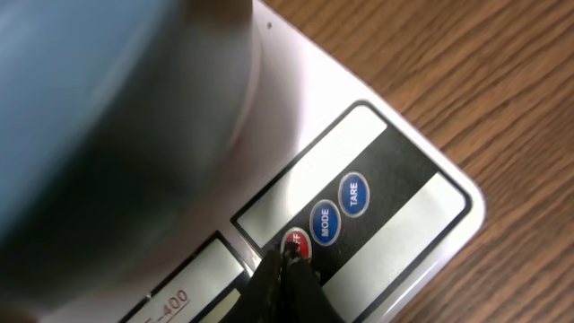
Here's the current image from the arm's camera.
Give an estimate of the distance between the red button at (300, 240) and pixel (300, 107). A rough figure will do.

~5 centimeters

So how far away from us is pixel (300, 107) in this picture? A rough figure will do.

~11 centimeters

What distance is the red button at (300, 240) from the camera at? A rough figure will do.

~10 centimeters

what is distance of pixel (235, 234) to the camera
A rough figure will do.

~10 centimeters

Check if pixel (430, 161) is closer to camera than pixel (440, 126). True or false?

true

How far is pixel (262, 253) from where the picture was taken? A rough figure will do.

~10 centimeters

